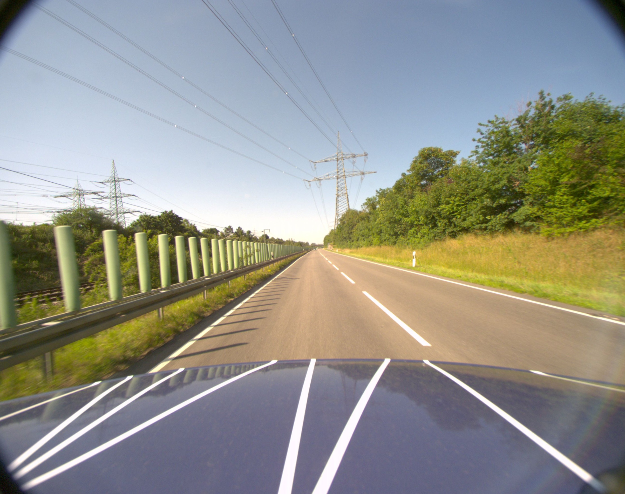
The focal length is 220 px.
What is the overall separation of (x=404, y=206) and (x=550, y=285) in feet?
54.7

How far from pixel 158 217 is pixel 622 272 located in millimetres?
66917

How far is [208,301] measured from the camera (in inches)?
272

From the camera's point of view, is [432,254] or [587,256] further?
[432,254]

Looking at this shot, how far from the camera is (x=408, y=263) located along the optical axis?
17921 millimetres

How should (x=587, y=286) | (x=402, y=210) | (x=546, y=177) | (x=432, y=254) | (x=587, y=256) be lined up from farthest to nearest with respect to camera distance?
(x=402, y=210) → (x=432, y=254) → (x=546, y=177) → (x=587, y=256) → (x=587, y=286)

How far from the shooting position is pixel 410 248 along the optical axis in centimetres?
2244

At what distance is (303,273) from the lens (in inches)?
575

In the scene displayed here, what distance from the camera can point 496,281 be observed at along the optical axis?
8.77m

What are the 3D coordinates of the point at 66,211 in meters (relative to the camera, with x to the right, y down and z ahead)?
(-43.30, -6.55, 38.43)

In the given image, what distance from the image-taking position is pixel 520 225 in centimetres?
1401

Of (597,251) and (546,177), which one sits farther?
(546,177)

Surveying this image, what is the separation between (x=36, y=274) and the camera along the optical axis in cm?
2377

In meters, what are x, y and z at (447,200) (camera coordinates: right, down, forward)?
(10.39, -3.81, 17.07)

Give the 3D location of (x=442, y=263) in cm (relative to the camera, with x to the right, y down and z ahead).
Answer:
(832, 89, 1419)

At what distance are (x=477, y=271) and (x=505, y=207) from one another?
6842 mm

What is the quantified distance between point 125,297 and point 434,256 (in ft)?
59.8

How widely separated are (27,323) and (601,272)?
49.9 ft

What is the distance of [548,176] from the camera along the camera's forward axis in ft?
30.9

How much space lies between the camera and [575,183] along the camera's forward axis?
887 centimetres

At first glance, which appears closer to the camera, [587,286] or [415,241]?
[587,286]

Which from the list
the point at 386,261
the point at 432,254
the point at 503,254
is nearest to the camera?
the point at 503,254

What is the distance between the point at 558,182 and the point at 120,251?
60.6ft
